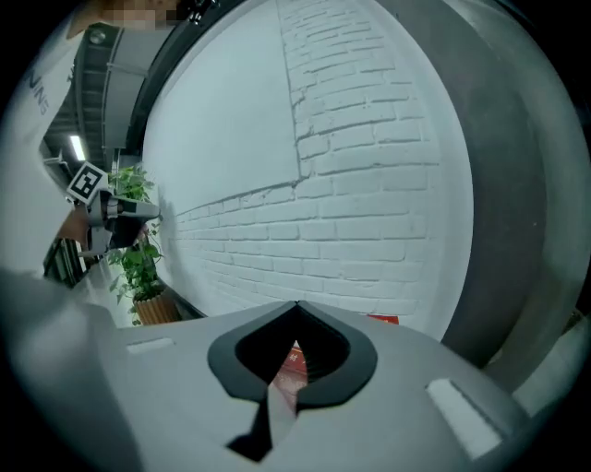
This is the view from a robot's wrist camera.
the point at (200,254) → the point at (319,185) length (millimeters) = 822
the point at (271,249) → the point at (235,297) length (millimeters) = 419
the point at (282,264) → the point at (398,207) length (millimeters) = 404
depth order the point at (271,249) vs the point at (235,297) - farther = point at (235,297)
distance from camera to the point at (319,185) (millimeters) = 381
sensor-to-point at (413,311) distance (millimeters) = 318
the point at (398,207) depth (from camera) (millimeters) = 300
